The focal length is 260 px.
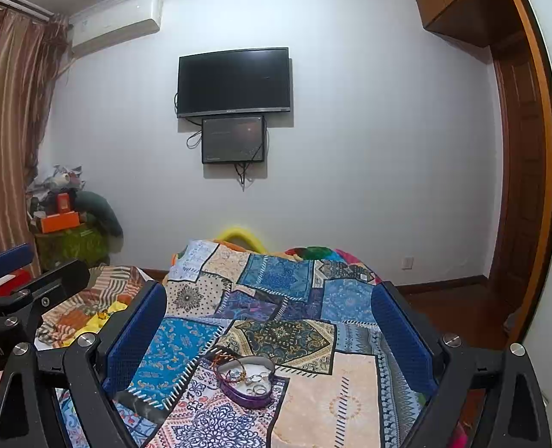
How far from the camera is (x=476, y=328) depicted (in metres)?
1.26

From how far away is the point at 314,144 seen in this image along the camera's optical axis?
1611 millimetres

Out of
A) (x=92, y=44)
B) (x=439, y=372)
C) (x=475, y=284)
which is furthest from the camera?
(x=475, y=284)

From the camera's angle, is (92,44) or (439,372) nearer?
(439,372)

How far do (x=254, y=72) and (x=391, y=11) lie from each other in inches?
47.05

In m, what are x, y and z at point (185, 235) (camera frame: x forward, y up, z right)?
(1.769, -0.082, -0.628)

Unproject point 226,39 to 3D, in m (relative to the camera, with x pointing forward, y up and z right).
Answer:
(1.462, 1.252, -0.330)

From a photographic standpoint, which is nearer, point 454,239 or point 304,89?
point 304,89

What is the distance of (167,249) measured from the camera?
1.80 metres

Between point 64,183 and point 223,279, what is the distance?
1.45 meters

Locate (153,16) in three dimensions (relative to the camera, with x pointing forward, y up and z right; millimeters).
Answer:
(1311, 1481, -866)

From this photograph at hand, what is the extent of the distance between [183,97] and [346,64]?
1096 millimetres

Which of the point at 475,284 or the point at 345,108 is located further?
the point at 475,284

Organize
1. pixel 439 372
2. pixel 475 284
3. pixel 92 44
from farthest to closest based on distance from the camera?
pixel 475 284
pixel 92 44
pixel 439 372

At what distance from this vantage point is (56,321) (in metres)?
0.69

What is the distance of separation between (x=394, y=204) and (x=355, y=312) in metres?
1.12

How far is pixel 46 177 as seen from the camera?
4.595 feet

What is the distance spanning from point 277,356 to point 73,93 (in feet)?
7.98

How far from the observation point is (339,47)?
4.774ft

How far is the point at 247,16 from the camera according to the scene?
1417mm

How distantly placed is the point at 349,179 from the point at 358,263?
790mm

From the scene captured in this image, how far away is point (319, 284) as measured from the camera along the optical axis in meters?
0.93

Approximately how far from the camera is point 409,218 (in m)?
1.70
